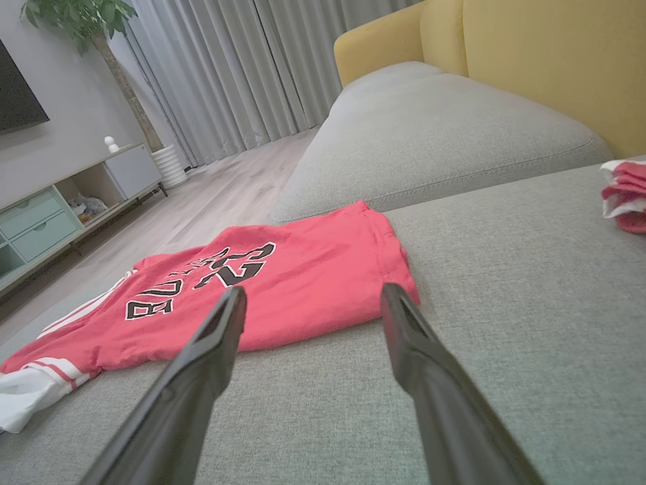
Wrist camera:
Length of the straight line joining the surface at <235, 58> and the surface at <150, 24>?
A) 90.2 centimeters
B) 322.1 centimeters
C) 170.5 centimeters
A
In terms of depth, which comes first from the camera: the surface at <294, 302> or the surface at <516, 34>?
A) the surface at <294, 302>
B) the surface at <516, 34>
A
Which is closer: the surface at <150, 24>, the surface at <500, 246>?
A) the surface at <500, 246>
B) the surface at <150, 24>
A
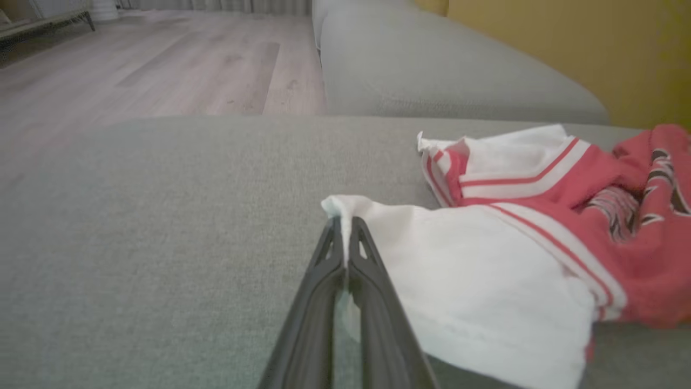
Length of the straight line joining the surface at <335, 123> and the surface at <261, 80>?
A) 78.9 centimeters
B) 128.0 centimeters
B
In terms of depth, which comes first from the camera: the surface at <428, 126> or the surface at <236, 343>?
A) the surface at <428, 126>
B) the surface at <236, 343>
B
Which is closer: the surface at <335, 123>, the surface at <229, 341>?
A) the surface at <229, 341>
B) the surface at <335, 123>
A
